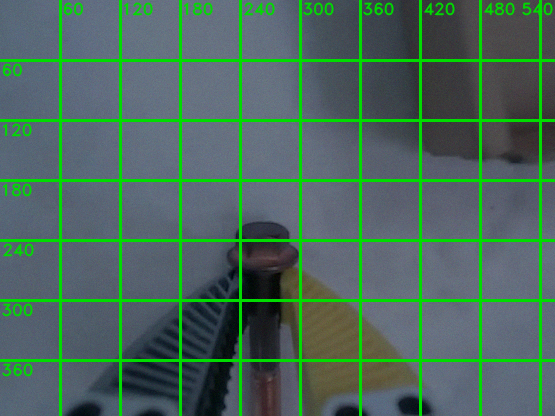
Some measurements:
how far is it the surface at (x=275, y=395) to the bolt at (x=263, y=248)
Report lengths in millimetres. 56
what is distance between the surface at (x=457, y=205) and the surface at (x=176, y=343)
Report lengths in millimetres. 108
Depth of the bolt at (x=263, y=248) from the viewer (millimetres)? 118
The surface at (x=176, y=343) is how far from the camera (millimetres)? 93
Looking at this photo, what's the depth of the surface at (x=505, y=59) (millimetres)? 136
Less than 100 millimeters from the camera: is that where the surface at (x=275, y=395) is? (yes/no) No.
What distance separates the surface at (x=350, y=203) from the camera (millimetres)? 146
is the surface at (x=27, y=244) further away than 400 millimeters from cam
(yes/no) No.
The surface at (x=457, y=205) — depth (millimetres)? 143
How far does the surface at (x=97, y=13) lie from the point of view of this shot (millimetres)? 142
